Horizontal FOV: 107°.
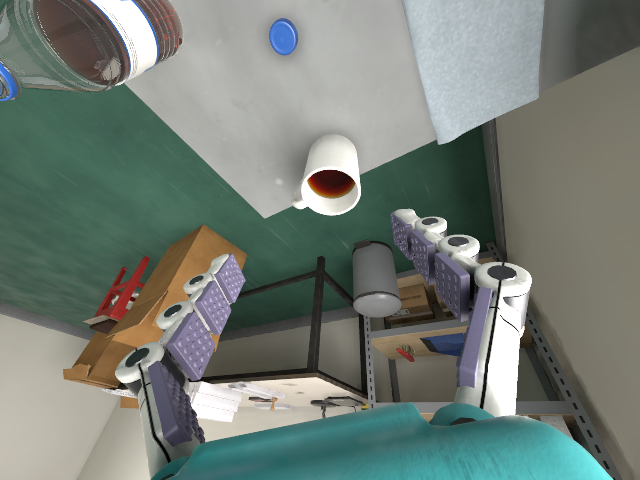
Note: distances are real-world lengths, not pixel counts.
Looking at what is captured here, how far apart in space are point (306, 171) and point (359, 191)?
74mm

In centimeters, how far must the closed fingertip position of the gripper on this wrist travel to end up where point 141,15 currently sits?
27.2

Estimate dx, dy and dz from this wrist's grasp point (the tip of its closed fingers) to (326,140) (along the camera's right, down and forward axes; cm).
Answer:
(1.3, -14.9, 18.9)

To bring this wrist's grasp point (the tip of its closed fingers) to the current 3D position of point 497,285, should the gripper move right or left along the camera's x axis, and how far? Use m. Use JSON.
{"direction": "right", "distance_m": 0.059}

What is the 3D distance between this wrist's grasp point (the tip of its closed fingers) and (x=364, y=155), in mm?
277

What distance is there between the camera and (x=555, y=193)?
582mm

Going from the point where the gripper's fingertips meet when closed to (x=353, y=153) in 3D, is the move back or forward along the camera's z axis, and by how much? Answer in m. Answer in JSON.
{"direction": "forward", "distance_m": 0.188}

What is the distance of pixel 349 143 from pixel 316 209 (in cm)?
10.8

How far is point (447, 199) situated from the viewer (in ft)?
3.79

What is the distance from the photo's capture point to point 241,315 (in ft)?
7.80

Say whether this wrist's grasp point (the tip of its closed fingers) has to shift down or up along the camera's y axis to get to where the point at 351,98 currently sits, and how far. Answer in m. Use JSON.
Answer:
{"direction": "up", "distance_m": 0.196}

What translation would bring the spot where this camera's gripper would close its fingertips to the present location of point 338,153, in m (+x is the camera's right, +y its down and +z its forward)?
(0.028, -0.121, 0.163)

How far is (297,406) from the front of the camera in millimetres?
1763

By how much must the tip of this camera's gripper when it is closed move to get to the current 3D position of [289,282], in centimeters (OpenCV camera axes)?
(-20.1, 27.6, 144.8)

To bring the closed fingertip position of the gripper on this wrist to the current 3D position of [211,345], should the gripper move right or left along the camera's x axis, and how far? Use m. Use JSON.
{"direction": "left", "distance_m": 0.047}

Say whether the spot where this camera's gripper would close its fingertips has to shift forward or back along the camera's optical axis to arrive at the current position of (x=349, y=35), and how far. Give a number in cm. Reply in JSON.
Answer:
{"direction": "forward", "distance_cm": 12.0}

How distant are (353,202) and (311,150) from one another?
100 mm

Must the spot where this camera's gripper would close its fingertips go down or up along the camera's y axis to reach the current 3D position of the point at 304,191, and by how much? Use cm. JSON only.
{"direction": "up", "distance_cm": 7.5}

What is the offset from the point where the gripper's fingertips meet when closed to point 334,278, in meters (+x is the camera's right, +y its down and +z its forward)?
(0.110, 0.275, 1.602)

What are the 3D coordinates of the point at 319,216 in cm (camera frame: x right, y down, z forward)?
(-0.3, -12.8, 129.8)
